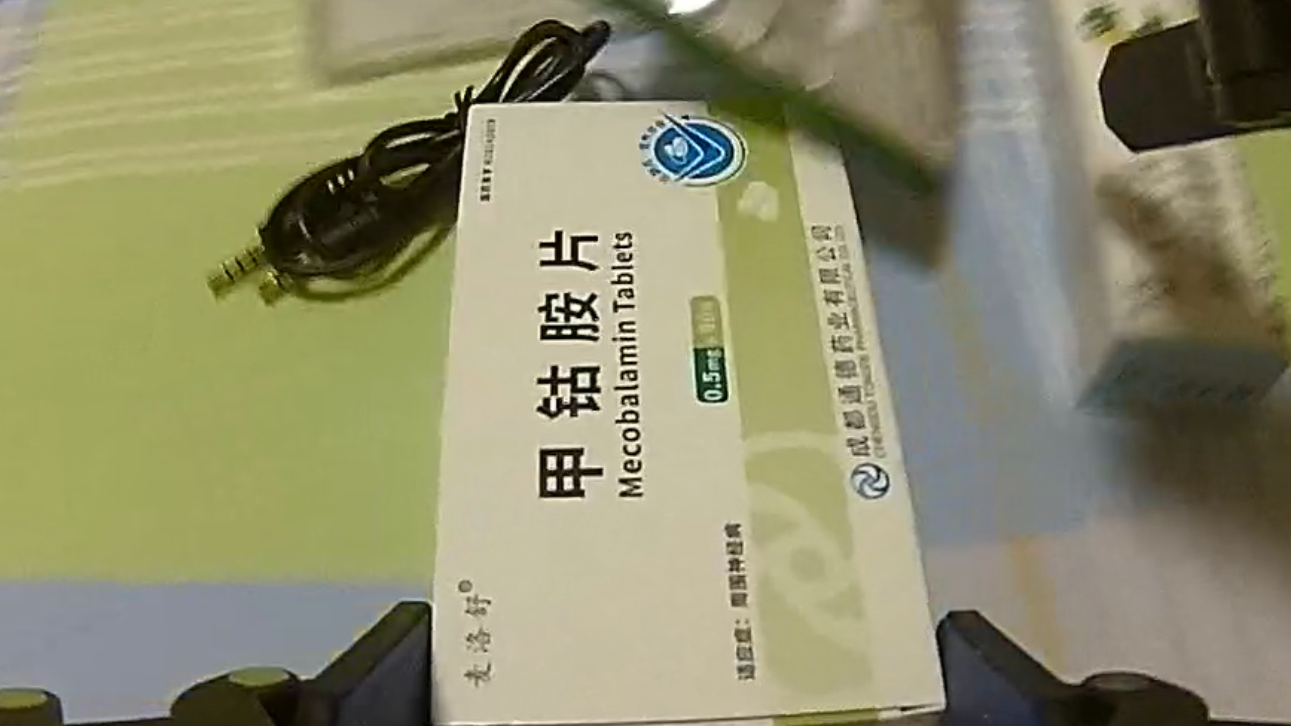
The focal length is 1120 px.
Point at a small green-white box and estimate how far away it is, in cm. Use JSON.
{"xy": [681, 570], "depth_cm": 15.5}
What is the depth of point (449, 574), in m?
0.152
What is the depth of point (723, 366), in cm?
17.3
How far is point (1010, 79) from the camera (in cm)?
25.8
